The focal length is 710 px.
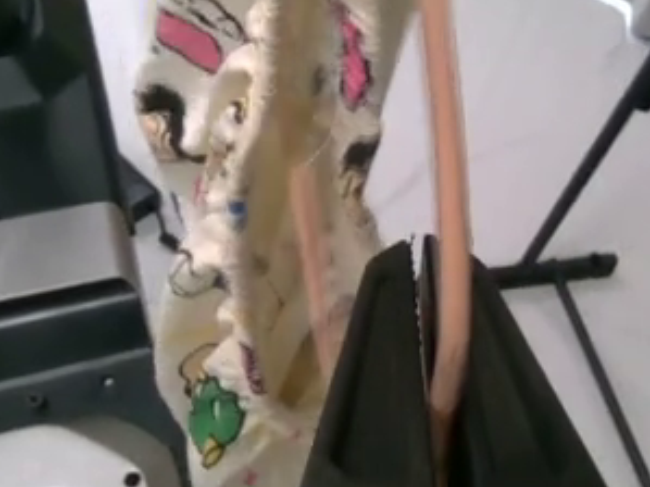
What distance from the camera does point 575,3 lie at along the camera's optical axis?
1800mm

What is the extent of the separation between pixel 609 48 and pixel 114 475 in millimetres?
1703

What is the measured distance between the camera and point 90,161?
1.341 ft

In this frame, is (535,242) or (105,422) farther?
(535,242)

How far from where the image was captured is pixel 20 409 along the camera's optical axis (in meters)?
0.352

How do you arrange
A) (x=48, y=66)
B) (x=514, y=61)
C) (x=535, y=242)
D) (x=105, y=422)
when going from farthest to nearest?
(x=514, y=61), (x=535, y=242), (x=48, y=66), (x=105, y=422)

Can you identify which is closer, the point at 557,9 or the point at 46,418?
the point at 46,418

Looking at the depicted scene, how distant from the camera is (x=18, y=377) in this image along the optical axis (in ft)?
1.188

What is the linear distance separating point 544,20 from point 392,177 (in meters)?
0.683

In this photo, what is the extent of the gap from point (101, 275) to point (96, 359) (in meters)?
0.045

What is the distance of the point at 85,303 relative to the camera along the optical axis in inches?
14.28

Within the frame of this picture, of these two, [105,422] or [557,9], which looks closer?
[105,422]

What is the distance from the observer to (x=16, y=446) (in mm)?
330

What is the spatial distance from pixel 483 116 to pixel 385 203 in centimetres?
34.7

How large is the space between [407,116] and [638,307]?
598 mm

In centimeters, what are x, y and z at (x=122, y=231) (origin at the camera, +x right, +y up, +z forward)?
(-11.0, 0.6, 38.8)

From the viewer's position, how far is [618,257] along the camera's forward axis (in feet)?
4.420

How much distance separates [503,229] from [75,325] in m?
1.096

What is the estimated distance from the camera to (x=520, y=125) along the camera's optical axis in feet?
4.985

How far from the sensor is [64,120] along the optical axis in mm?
423

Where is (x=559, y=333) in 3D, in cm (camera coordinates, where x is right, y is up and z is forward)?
(41.8, -16.1, 122.9)

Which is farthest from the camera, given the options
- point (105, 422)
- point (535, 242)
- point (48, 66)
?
point (535, 242)

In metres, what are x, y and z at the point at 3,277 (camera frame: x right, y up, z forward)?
(-0.161, -0.017, 0.359)
